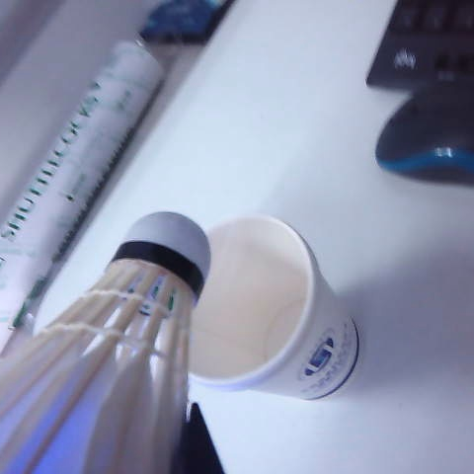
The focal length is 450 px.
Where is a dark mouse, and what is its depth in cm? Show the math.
Position in the image: (458, 139)
Endpoints: (455, 183), (461, 89)
Apparent span = sqrt((461 - 455)^2 + (183 - 89)^2) = 94 px
Real span ≈ 4.9 cm
Distance = focal length * real span / apparent span = 450 * 4.9 / 94 = 23.5 cm
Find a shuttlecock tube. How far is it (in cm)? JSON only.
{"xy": [63, 188], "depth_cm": 50.8}
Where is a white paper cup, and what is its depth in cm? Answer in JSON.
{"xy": [276, 309], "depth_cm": 24.7}
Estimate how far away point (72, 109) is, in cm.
62.1
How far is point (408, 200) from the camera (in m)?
0.266
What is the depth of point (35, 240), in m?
0.493
